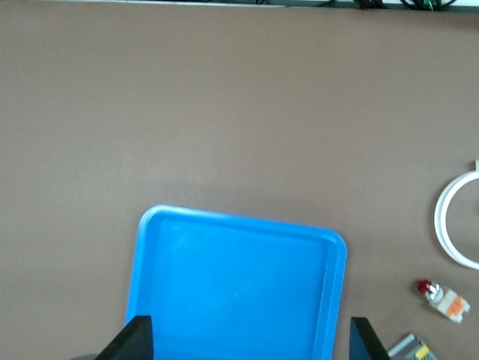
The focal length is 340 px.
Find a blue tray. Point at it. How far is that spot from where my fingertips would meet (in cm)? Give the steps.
Where the fingertips would meet: pixel (251, 335), depth ≈ 16.4 cm
Blue tray: pixel (239, 293), depth ≈ 55.9 cm
Ahead = object depth - fingertip depth = 55.9 - 16.4 = 39.5 cm
Right of the fingertips ≈ -4.4 cm
Down from the fingertips ≈ 7.9 cm
Distance = √(ahead² + right² + down²) = √(39.5² + (-4.4)² + 7.9²) = 40.5 cm
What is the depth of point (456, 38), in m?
0.562
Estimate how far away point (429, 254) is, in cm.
55.9
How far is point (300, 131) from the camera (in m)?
0.561
